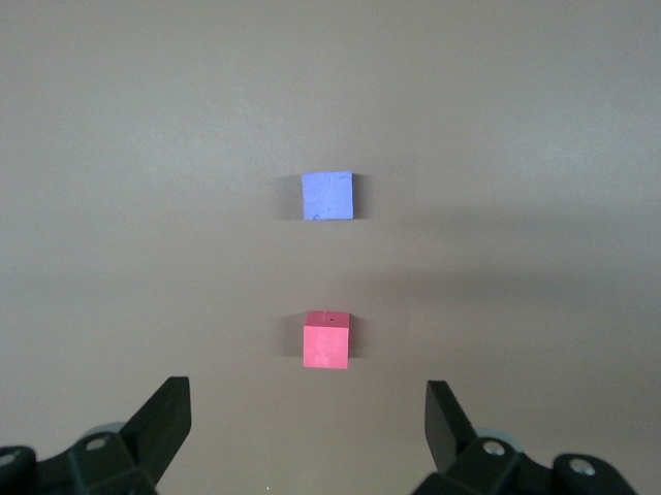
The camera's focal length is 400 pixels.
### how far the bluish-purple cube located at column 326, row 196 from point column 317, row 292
15.4 cm or so.

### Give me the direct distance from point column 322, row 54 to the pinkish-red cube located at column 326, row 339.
I get 37.8 cm.

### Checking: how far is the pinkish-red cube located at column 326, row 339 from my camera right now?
Somewhere near 53.5 cm.

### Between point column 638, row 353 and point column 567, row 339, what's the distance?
Best guess: 10.5 cm.

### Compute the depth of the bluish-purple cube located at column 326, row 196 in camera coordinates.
About 49.7 cm.

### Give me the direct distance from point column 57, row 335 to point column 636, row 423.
They're about 89.0 cm apart.

